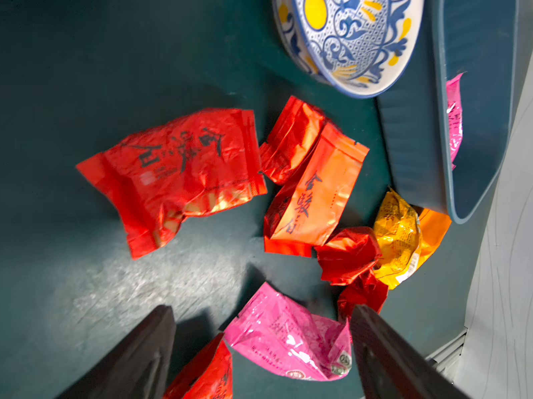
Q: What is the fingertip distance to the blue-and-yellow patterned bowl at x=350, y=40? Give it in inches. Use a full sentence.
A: The distance from the fingertips to the blue-and-yellow patterned bowl is 7.6 inches.
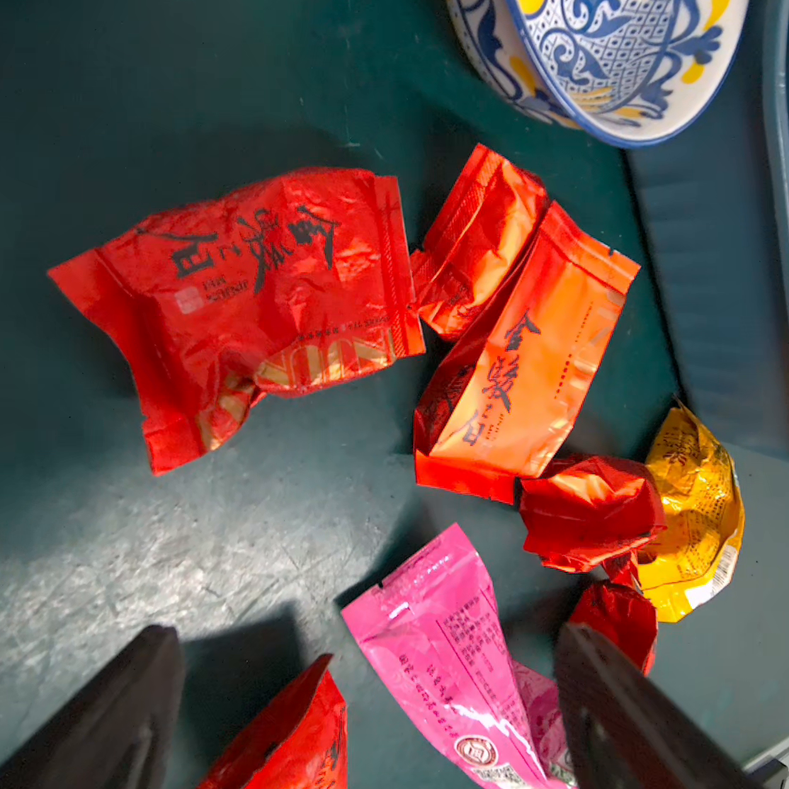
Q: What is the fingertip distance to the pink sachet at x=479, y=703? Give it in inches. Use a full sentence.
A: The distance from the fingertips to the pink sachet at x=479, y=703 is 4.0 inches.
